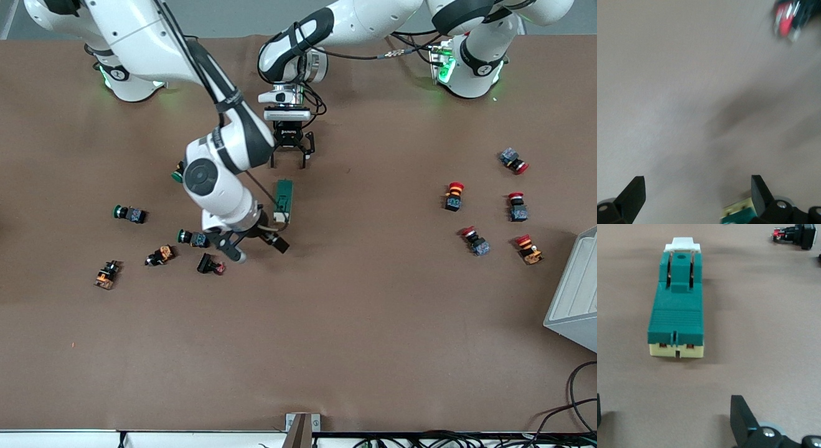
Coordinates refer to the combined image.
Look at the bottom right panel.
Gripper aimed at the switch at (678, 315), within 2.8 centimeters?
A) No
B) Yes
A) No
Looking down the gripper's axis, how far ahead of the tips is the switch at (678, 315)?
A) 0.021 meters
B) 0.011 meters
A) 0.021 meters
